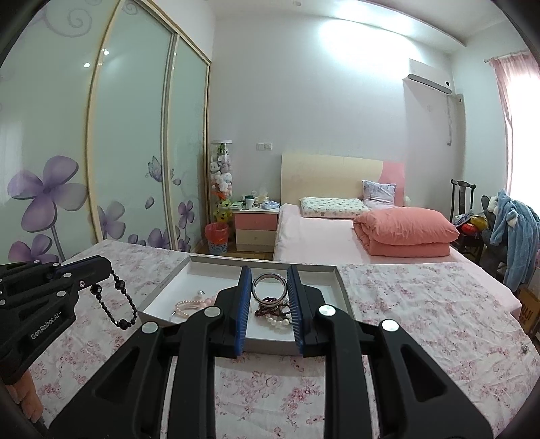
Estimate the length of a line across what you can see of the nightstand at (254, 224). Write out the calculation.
Real size: about 46.3 cm
Edges: (254, 250), (255, 207)
Apparent size = sqrt((255 - 254)^2 + (250 - 207)^2) = 43 px
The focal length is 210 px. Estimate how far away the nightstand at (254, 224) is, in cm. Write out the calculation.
Depth = focal length * real size / apparent size = 210 * 46.3 / 43 = 226.1 cm
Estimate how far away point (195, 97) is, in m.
1.853
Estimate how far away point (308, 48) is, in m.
1.854
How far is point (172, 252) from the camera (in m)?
0.531
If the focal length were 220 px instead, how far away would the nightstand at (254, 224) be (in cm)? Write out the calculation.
Depth = focal length * real size / apparent size = 220 * 46.3 / 43 = 236.9 cm
